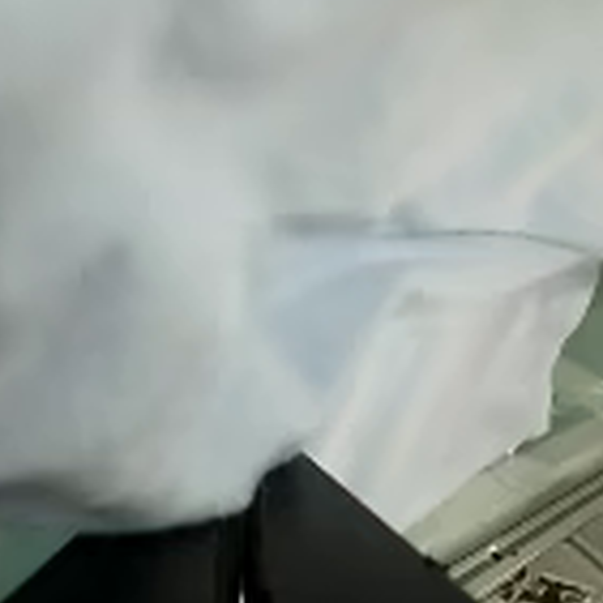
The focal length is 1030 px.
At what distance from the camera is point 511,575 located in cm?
41.8

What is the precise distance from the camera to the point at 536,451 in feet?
1.26

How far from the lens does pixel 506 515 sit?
1.350 feet

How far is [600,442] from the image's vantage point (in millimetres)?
451

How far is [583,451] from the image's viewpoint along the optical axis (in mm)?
437

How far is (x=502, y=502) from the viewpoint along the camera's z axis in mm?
395

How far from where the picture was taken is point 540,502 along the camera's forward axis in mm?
439

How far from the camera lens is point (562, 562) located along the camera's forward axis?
0.44 m
